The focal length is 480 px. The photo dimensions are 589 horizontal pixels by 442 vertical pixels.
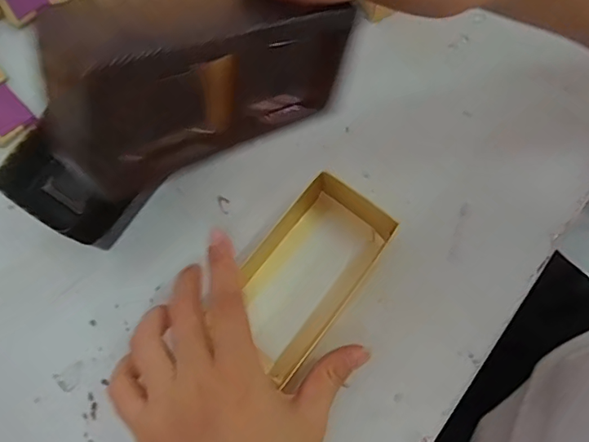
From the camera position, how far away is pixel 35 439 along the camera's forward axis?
272 mm

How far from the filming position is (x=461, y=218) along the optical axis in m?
0.303

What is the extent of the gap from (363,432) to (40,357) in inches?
7.65

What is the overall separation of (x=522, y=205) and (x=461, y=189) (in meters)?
0.040

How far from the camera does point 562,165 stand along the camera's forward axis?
0.308 m

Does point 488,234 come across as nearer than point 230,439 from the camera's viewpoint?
No

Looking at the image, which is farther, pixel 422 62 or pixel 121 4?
pixel 422 62

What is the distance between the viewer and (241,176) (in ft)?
1.039

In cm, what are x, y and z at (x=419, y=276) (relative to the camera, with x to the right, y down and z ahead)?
(7.7, 3.5, 29.6)

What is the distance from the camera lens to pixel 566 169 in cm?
30.8

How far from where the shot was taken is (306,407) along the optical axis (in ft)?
0.779

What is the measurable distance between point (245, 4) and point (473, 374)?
0.761 ft

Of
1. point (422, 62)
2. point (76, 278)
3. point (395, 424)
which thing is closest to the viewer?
point (395, 424)

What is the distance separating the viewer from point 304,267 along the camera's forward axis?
11.61 inches

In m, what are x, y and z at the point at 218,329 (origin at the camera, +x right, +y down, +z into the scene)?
(-0.037, 0.052, 0.232)

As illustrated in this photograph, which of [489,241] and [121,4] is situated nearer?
[121,4]

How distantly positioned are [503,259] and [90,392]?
10.23 inches

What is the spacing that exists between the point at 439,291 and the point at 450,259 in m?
0.021

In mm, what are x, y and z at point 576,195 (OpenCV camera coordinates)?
(179, -16, 304)

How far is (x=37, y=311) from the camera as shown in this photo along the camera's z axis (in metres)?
0.294

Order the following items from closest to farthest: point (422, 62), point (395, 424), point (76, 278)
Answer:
point (395, 424) → point (76, 278) → point (422, 62)

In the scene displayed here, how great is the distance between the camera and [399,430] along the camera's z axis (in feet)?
0.885

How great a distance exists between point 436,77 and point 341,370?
205mm
